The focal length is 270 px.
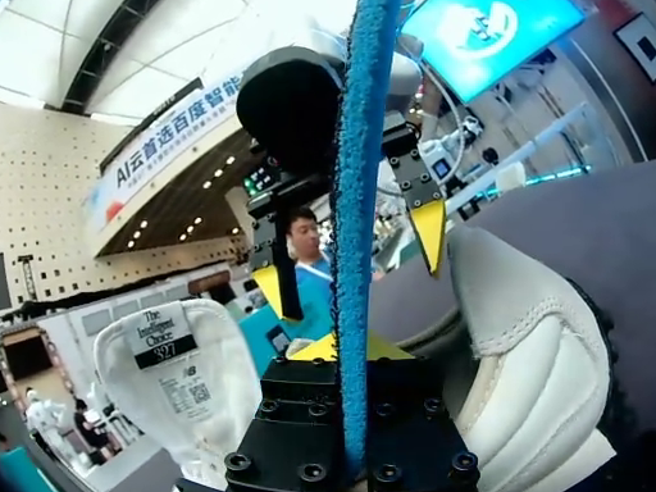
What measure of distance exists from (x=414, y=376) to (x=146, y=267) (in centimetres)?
805.2

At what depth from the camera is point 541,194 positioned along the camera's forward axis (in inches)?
17.61

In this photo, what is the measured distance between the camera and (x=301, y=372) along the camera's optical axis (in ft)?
0.266

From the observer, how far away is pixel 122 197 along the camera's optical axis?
215.94 inches

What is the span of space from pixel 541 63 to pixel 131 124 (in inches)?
339.87

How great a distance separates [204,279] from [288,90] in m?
7.610

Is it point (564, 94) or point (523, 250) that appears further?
point (564, 94)

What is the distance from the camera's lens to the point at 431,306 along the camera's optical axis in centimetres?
38.4

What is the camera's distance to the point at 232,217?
7.419 metres

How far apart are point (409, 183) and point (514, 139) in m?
4.517

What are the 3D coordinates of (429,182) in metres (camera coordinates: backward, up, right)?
(-0.143, 0.036, 0.058)

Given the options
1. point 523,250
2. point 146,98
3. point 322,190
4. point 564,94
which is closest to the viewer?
point 322,190

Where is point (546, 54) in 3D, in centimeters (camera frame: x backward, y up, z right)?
(-161.3, 203.4, 230.1)

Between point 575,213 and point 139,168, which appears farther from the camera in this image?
point 139,168

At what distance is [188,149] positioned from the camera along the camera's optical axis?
5788mm

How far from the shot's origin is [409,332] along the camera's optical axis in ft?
1.144

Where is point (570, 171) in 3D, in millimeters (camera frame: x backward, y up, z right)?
(-2197, 862, 2918)

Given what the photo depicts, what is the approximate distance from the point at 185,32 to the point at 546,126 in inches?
272.48

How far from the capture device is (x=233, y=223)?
7.453 metres

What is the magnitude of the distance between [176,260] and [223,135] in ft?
12.227

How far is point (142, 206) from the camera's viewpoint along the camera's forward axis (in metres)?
5.617

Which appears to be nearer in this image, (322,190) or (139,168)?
(322,190)

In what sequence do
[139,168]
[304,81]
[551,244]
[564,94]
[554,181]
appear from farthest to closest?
1. [139,168]
2. [564,94]
3. [554,181]
4. [551,244]
5. [304,81]
